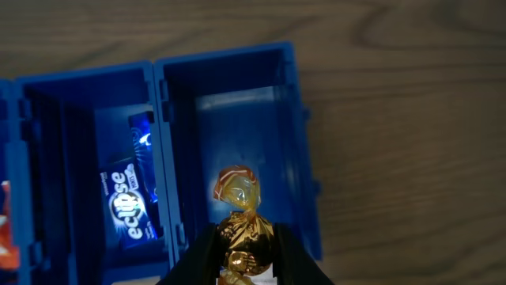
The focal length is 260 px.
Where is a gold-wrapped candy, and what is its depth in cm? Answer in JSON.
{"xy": [245, 229], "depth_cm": 8.4}
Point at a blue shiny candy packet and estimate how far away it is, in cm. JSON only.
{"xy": [120, 177], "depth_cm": 23.0}
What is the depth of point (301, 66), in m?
0.269
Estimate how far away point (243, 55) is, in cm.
18.8
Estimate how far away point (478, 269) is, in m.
0.251
